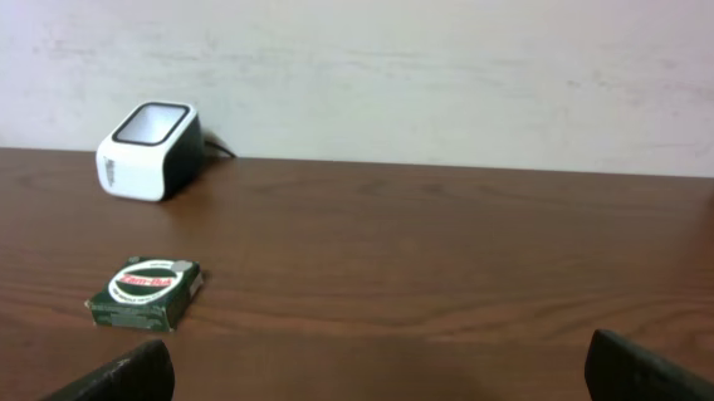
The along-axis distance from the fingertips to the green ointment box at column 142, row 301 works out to 0.186 metres.
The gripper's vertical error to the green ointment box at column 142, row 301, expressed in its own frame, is 0.112 metres down.
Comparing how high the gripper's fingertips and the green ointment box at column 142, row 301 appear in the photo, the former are lower.
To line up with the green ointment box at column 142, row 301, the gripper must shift left.
